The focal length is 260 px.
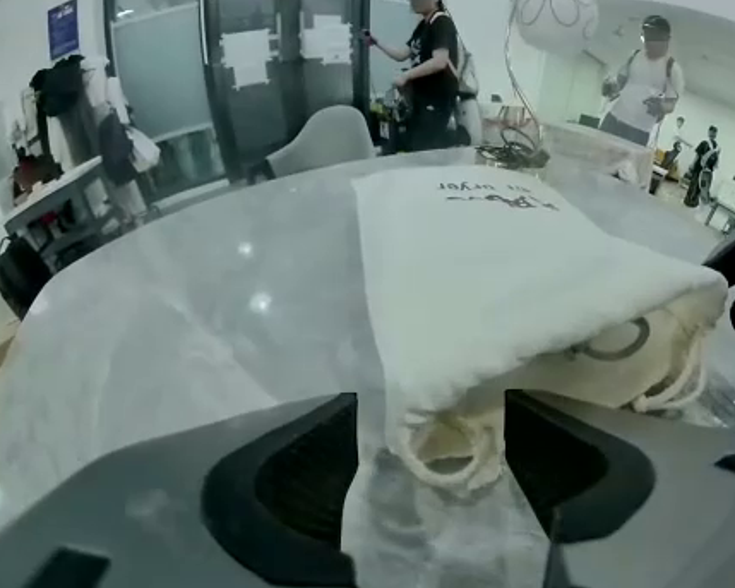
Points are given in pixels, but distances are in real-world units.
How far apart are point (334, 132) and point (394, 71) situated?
100.65 inches

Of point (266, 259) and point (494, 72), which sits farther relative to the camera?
point (494, 72)

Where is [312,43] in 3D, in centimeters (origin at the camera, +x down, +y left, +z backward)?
(-249.7, 72.0, -202.2)

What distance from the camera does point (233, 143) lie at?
2.406 meters

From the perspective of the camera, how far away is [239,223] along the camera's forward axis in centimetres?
33.2

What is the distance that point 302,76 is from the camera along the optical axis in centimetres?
221.9

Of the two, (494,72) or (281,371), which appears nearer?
(281,371)

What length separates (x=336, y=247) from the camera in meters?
0.270

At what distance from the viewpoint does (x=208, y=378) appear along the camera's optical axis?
17.4 cm

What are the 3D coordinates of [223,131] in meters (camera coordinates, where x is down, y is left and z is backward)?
(-1.572, 1.535, -2.287)

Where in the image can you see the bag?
(547, 280)

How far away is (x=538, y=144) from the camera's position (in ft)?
1.172

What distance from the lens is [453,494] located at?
10.8cm

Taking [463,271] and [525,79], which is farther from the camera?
[525,79]

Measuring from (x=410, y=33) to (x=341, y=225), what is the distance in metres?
3.625

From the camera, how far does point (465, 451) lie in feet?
0.367

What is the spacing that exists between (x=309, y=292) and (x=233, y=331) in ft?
0.222

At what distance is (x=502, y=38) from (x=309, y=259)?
14.097ft
